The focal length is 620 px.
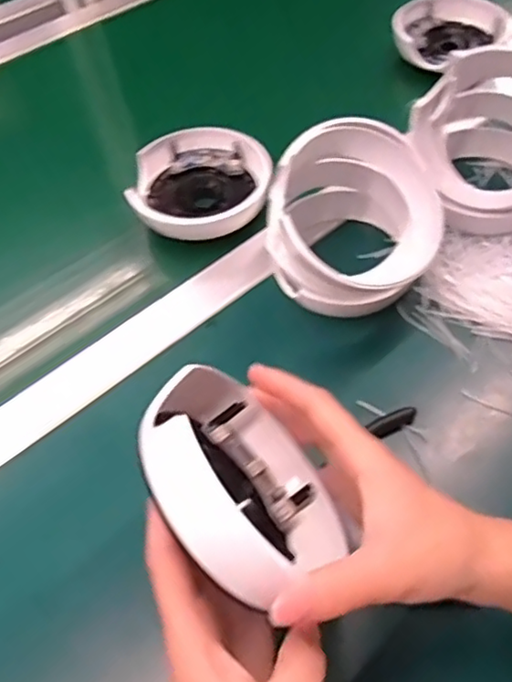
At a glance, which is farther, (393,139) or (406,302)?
(406,302)

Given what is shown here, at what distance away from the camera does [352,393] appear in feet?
1.42

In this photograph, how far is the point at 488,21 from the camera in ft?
2.08

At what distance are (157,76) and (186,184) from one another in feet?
3.30

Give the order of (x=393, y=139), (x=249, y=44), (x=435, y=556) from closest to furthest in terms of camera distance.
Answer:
(x=435, y=556) → (x=393, y=139) → (x=249, y=44)

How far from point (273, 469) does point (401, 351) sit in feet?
0.51

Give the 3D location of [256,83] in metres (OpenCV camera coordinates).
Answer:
(0.003, -0.596, 1.404)

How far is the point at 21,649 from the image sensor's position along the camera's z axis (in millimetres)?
490

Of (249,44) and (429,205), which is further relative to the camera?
(249,44)

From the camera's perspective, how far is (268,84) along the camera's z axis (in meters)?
1.40

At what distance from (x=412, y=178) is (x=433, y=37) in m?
0.33

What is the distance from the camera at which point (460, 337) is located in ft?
1.48

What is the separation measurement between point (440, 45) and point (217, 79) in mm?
859

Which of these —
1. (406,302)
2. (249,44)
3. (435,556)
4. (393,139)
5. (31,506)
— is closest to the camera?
(435,556)

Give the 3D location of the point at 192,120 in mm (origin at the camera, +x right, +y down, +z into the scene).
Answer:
(-152, -531, 1472)

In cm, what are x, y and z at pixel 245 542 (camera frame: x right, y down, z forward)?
(-0.4, 7.5, 23.7)

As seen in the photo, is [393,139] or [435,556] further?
[393,139]

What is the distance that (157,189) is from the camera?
545mm

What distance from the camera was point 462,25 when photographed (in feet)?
2.15

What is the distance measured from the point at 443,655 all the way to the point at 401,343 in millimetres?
217

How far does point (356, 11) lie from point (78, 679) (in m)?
1.22

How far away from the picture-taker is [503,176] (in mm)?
543

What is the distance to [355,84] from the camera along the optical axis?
1.36 m
